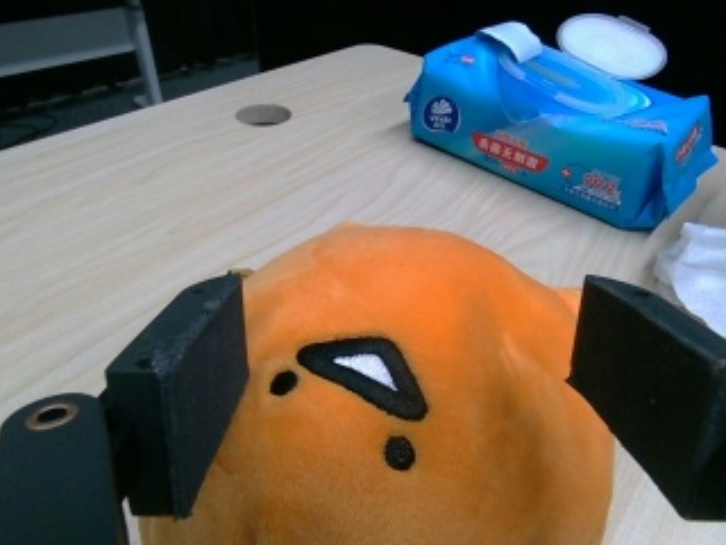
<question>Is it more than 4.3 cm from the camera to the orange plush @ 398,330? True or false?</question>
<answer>True</answer>
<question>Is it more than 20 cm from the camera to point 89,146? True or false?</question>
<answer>True</answer>
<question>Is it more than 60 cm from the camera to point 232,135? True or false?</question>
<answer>False</answer>
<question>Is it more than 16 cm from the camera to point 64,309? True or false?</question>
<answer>True</answer>
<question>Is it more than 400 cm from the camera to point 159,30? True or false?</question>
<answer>False</answer>
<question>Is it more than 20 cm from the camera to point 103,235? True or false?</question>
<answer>True</answer>
